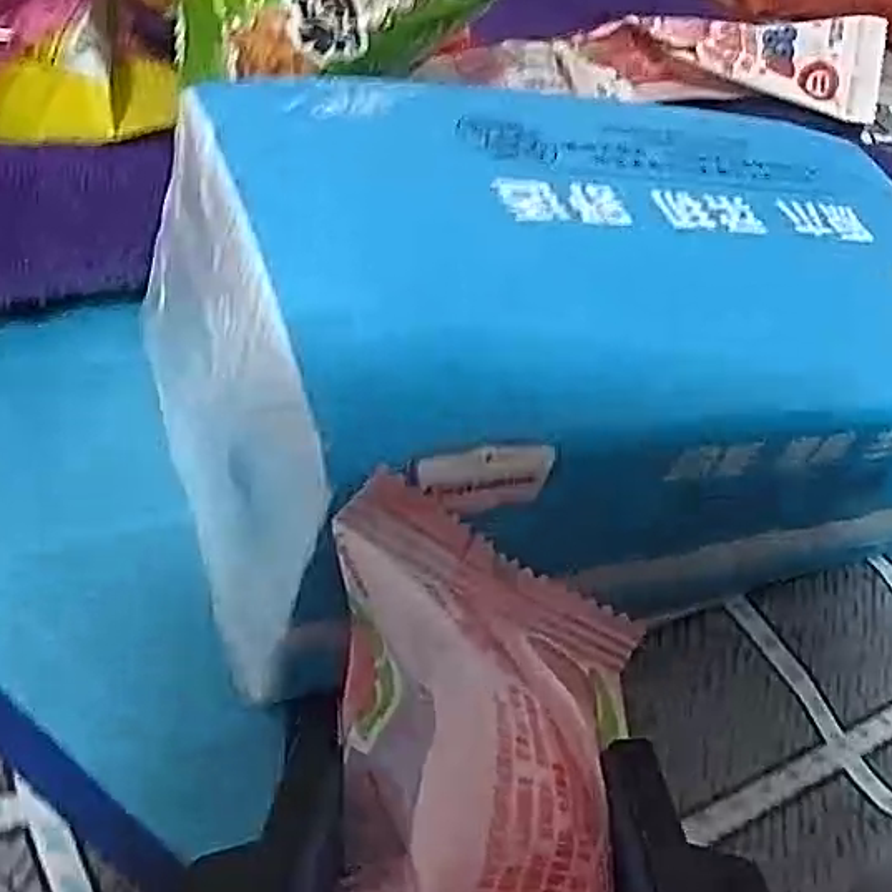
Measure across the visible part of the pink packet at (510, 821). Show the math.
True span ≈ 2.7 cm
Endpoints: (346, 808), (607, 829)
Span in pixels = √((607 - 346)² + (829 - 808)²) = 262 px
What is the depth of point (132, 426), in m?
0.17
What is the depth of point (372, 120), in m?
0.15
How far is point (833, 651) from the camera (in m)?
0.19
